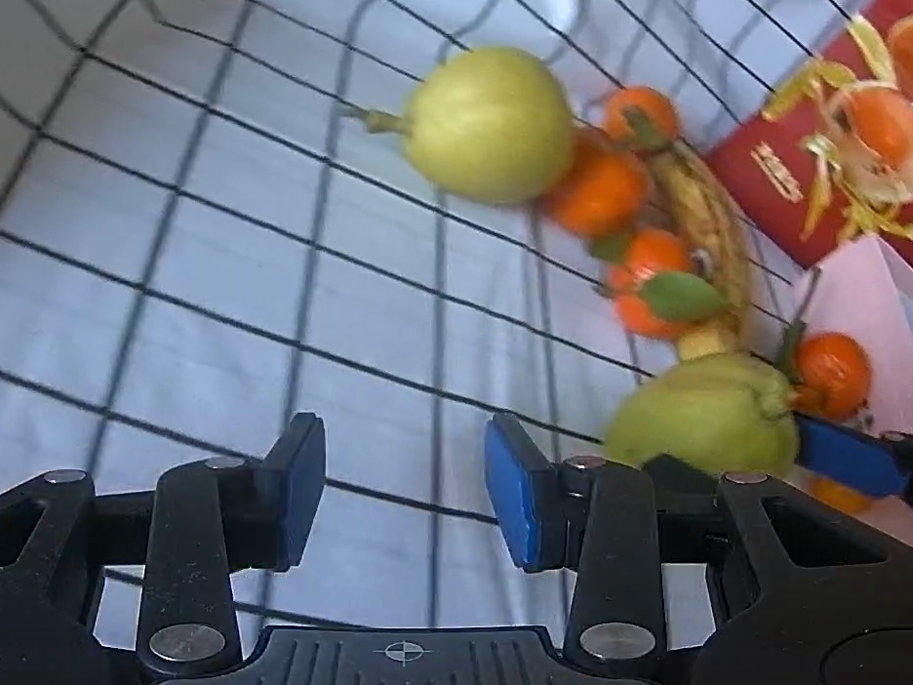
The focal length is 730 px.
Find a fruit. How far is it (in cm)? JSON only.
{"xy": [488, 127], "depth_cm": 25.1}
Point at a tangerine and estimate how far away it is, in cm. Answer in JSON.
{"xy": [602, 193], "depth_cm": 29.0}
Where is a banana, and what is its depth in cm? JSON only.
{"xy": [704, 215], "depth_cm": 32.9}
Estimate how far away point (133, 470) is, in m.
0.161
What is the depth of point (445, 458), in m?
0.211
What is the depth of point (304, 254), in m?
0.229
